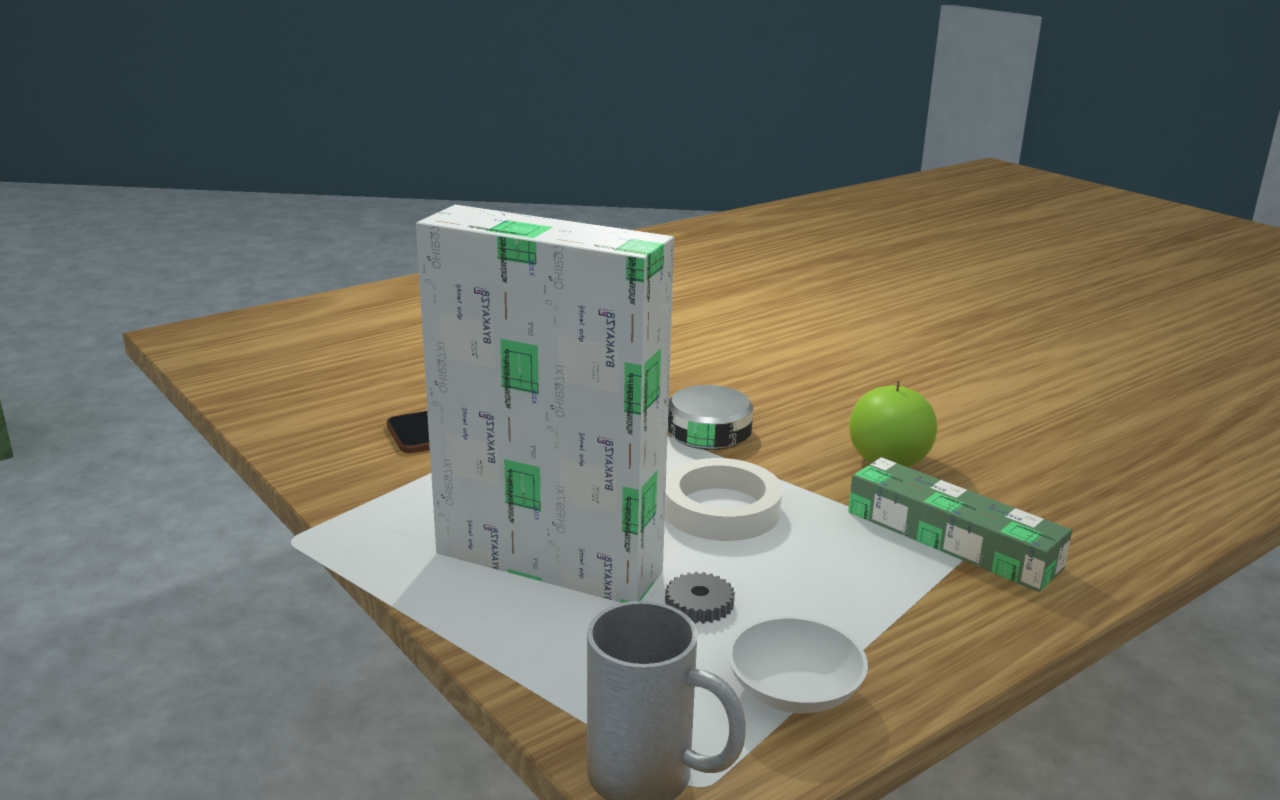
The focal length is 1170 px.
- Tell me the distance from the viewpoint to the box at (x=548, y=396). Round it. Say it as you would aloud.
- Eighty-six centimetres.
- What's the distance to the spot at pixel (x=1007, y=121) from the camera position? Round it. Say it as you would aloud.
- Three hundred seventy-two centimetres.
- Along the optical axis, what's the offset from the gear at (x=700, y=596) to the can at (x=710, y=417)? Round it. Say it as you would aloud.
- Twenty-three centimetres.
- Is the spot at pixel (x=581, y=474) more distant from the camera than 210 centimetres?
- Nope.
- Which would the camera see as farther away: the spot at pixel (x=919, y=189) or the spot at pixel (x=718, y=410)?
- The spot at pixel (x=919, y=189).
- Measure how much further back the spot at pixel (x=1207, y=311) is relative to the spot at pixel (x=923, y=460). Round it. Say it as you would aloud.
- Forty centimetres.
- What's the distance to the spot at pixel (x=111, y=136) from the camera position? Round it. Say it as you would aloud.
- Four hundred twenty-one centimetres.
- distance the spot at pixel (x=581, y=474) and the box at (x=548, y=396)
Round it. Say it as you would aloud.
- Six centimetres.
